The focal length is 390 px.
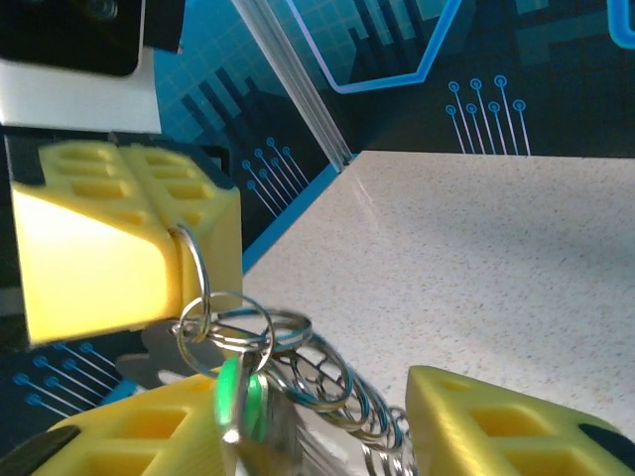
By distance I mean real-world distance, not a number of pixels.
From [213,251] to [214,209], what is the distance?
1.2 cm

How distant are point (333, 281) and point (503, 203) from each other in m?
0.270

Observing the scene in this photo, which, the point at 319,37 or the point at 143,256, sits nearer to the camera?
the point at 143,256

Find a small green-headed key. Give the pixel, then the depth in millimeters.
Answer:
(241, 398), 79 millimeters

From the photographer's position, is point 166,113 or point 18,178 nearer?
point 18,178

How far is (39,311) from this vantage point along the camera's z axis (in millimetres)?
80

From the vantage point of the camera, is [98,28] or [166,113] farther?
[166,113]

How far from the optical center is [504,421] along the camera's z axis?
69 millimetres

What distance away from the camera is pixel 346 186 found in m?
0.785

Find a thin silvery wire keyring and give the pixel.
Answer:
(204, 283)

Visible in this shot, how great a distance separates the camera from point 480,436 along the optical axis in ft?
0.197

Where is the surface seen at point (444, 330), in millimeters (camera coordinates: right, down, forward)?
(146, 103, 448)

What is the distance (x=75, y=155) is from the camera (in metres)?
0.101

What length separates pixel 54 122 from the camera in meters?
0.124

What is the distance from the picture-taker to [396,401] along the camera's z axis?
0.416 metres

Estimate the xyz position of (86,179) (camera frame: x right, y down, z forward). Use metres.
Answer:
(-0.054, -0.014, 0.089)

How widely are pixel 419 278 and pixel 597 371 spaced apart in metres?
0.223

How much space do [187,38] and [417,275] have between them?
568 mm

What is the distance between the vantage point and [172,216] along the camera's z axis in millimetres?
84
